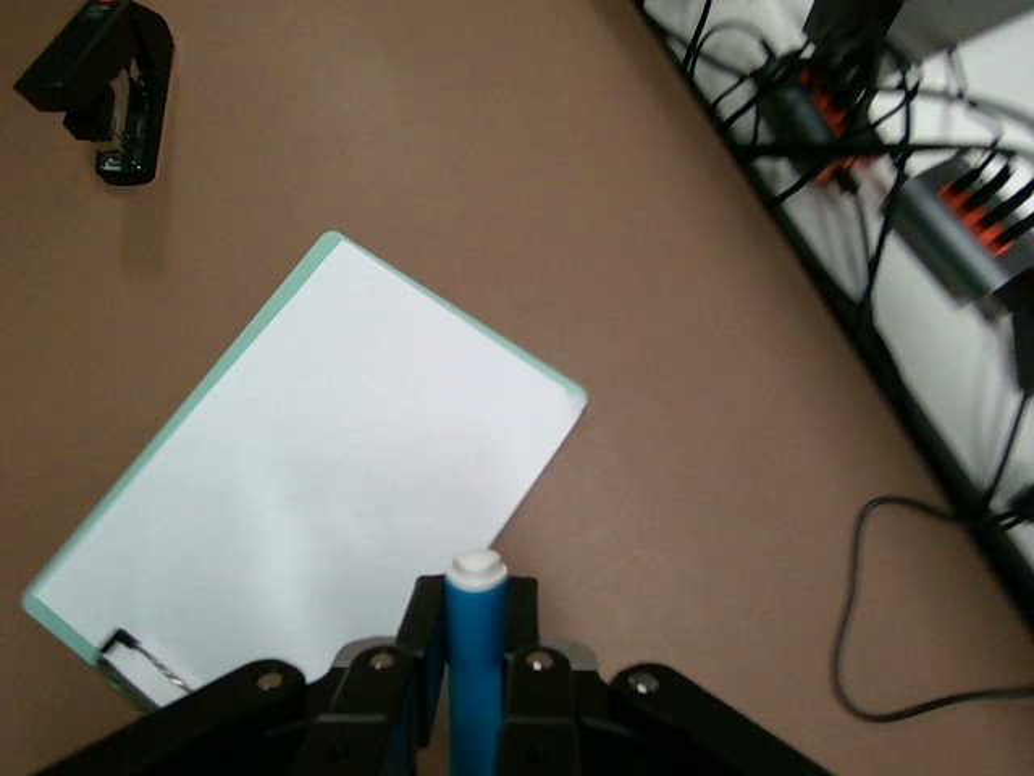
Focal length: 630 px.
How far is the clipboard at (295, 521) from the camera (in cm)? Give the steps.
True size ≈ 30.4 cm
Endpoints: (144, 703), (467, 316)
Size in pixels = √((467 - 144)² + (703 - 316)²) = 504 px
Distance = focal length × true size / size in pixels = 630 × 30.4 / 504 = 38.0 cm
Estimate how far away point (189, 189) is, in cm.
45.7
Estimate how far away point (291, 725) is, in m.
0.106
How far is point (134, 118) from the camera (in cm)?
45.7
